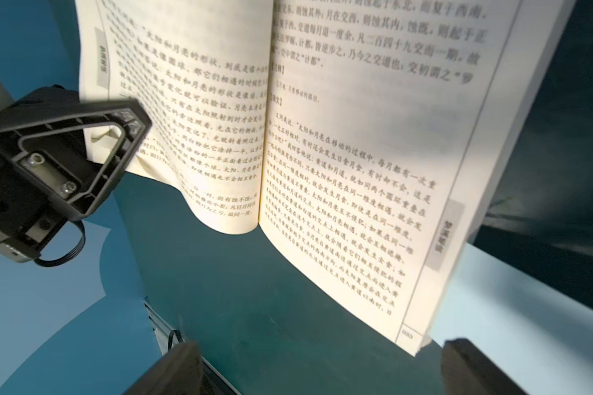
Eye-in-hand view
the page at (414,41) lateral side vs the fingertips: Right
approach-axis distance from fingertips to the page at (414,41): 5 cm
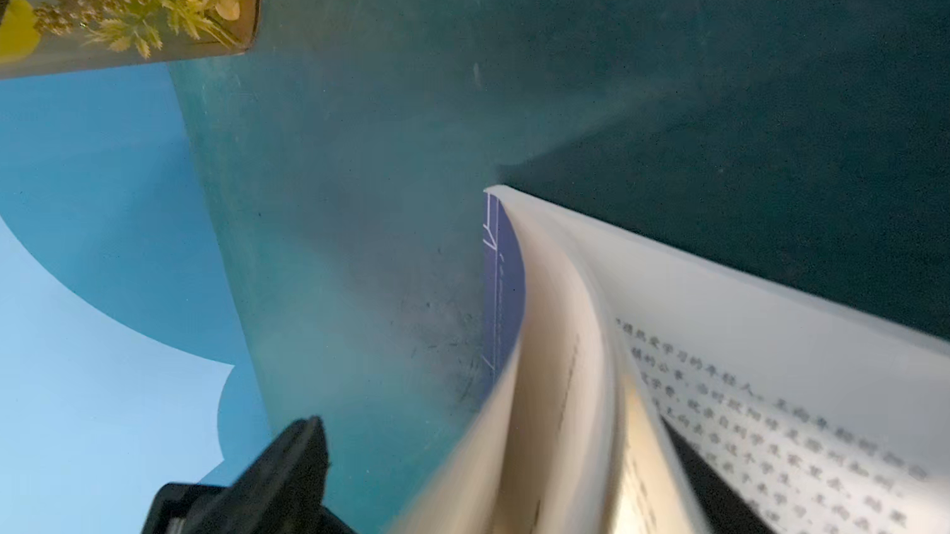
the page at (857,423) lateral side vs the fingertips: Right
